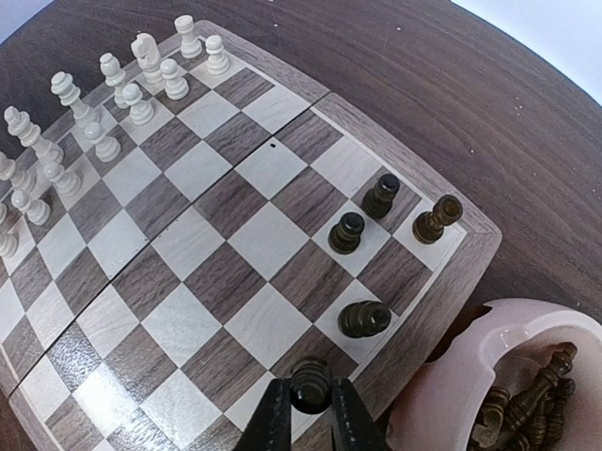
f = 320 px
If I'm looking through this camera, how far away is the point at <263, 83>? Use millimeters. 198 millimeters
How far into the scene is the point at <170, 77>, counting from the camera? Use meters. 0.174 meters
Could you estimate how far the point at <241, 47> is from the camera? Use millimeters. 213 millimeters
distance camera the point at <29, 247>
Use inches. 5.8 inches
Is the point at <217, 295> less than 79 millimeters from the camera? no
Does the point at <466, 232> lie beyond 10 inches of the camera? no
